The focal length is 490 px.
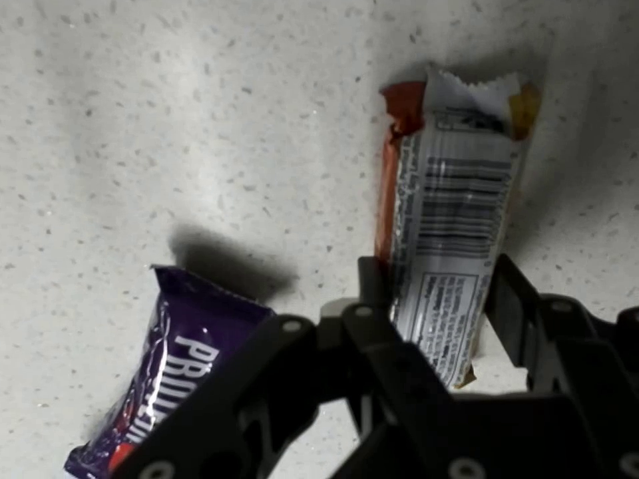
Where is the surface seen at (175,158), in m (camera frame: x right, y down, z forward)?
(-0.048, -0.027, 0.167)

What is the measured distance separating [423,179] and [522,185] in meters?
0.04

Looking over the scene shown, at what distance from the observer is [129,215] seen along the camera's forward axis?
18.0cm

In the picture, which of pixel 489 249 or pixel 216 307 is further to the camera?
pixel 216 307

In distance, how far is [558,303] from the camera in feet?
0.41

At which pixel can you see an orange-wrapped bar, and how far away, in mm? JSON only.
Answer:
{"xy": [458, 193], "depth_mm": 137}

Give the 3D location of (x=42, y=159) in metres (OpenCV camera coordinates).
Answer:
(-0.094, -0.027, 0.173)

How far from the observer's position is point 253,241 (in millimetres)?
180

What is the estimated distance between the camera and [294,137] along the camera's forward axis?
159mm

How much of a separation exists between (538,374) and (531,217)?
6.3 centimetres

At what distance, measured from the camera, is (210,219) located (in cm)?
17.7

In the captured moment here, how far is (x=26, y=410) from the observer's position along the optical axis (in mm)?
239

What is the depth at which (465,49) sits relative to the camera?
5.53 inches

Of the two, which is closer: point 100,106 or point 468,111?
point 468,111

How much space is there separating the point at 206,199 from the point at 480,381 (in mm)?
134

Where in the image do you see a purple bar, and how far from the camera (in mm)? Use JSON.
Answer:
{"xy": [181, 363], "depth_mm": 181}

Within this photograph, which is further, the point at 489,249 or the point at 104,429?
the point at 104,429

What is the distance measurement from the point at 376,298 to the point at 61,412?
0.18 m

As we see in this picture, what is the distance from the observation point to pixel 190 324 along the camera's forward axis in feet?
0.57
